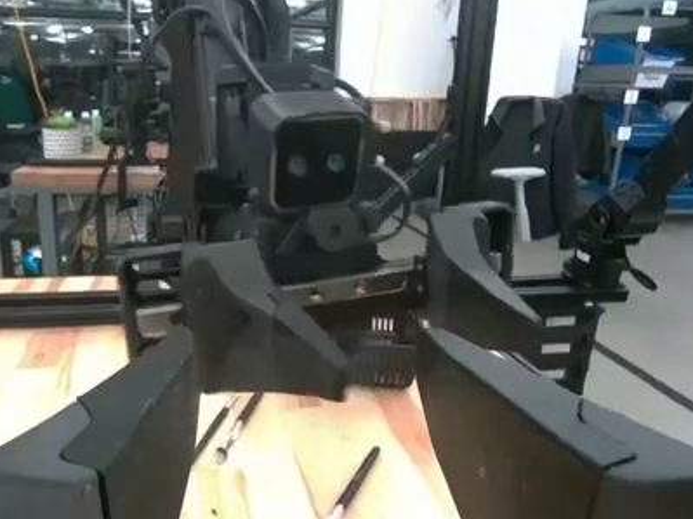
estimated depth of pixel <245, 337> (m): 0.210
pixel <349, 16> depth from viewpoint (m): 4.393
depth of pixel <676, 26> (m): 4.387
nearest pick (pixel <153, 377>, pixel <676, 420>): pixel <153, 377>
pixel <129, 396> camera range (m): 0.071
